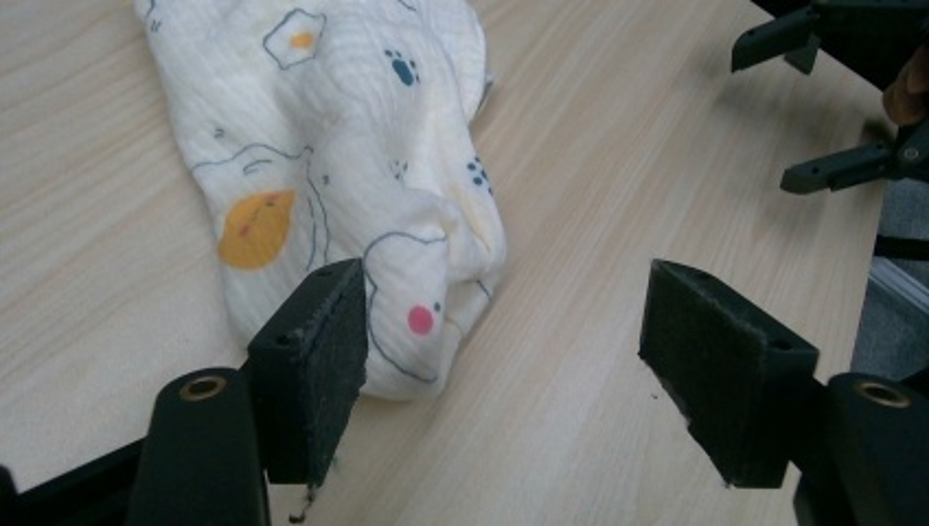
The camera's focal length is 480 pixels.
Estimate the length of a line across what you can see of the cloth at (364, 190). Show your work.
Actual span ~ 10.3 cm
Edge pixels: (207, 207), (486, 178)
Apparent span = sqrt((486 - 207)**2 + (207 - 178)**2) = 281 px
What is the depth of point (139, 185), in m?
0.179
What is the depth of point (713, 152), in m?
0.274
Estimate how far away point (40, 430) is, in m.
0.142
